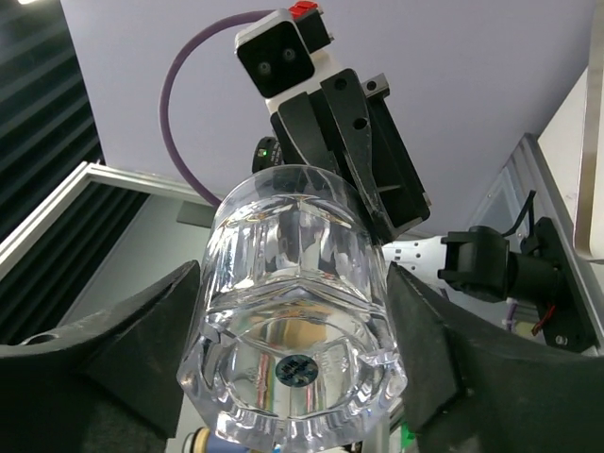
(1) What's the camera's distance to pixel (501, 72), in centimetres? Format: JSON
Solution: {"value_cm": 59.2}
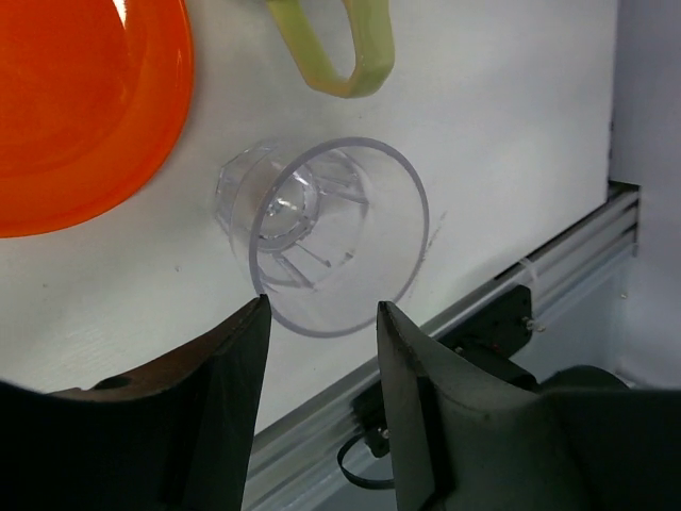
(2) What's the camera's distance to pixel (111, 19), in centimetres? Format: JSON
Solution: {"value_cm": 16.8}
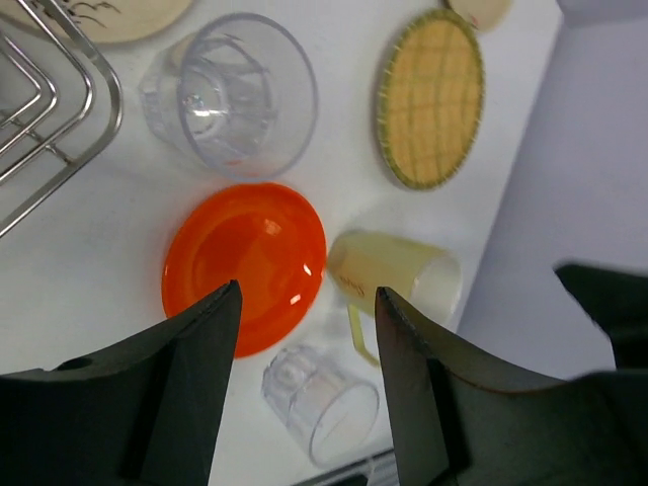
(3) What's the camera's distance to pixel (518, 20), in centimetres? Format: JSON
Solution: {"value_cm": 50.7}
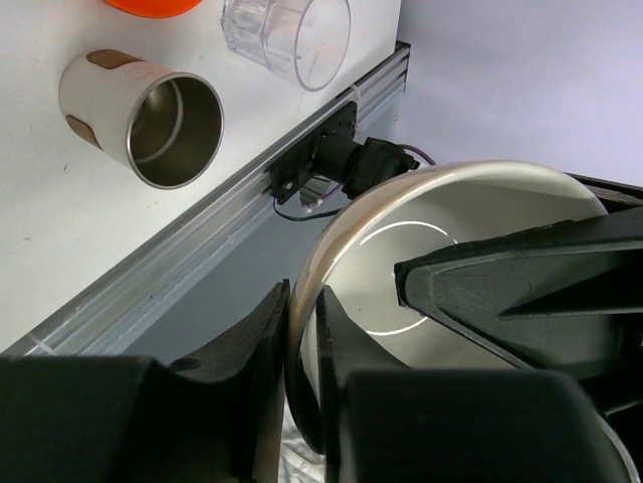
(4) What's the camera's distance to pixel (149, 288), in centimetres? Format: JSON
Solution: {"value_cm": 41.1}
